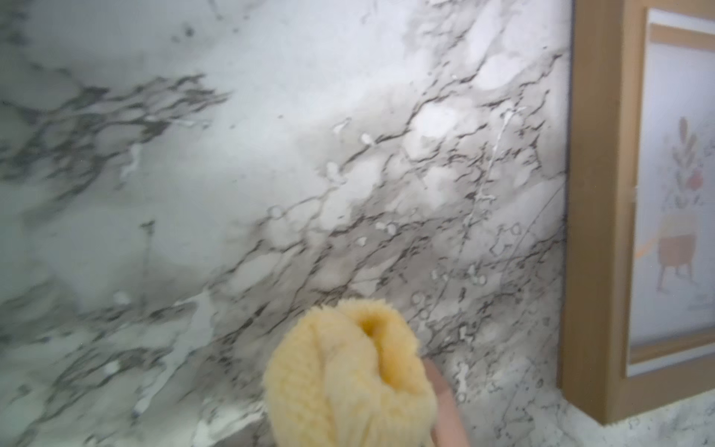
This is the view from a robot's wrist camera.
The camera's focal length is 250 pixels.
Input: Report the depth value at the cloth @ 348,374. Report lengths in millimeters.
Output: 65 millimeters
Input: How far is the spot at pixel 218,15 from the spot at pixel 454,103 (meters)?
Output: 0.091 meters
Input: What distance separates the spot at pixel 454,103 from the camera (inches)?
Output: 4.2 inches
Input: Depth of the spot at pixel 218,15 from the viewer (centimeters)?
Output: 8.3 centimeters
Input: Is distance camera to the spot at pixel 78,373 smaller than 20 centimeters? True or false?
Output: True
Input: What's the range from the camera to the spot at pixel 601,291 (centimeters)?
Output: 11.4 centimeters
